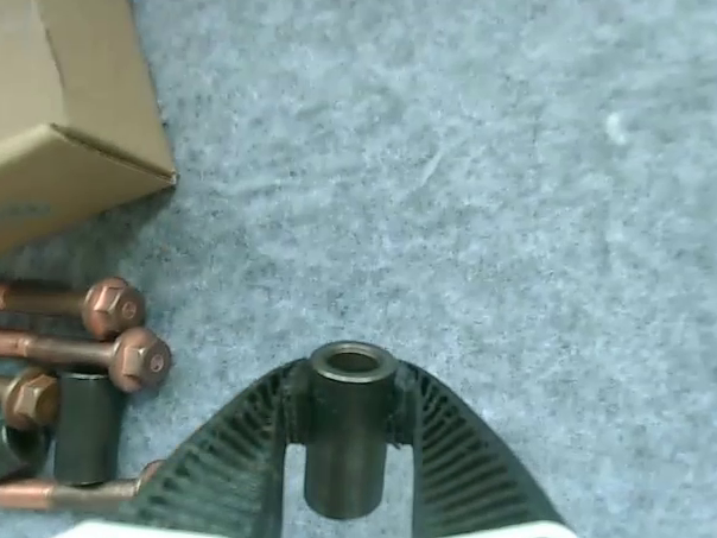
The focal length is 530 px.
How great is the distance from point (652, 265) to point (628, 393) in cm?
3.7

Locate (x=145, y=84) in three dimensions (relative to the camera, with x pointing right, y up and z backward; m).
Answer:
(-0.069, 0.060, -0.177)

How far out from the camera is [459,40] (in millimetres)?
162

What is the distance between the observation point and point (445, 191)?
0.161 metres

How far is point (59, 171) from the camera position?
0.464 feet

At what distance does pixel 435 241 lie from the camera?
0.161 meters

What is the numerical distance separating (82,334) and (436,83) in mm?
144

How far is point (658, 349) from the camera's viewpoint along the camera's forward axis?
14.6cm

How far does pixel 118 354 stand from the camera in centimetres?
16.5

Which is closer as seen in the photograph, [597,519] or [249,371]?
[597,519]

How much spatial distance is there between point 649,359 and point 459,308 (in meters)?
0.054

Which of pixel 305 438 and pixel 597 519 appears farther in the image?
pixel 597 519

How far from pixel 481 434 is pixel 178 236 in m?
0.124

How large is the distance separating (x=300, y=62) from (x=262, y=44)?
0.015 metres

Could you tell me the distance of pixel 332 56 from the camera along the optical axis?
171 mm

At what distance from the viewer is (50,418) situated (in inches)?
7.05

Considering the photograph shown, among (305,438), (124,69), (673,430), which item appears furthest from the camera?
(124,69)

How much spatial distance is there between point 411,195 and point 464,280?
1.21 inches

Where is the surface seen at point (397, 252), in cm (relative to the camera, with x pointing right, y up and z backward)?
(1.2, 0.5, -16.3)

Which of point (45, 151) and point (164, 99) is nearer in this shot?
point (45, 151)

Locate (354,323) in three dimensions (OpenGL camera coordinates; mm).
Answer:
(-1, -17, -165)

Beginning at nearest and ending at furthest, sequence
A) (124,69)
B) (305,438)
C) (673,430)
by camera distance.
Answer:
(305,438) → (673,430) → (124,69)

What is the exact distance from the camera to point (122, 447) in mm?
182
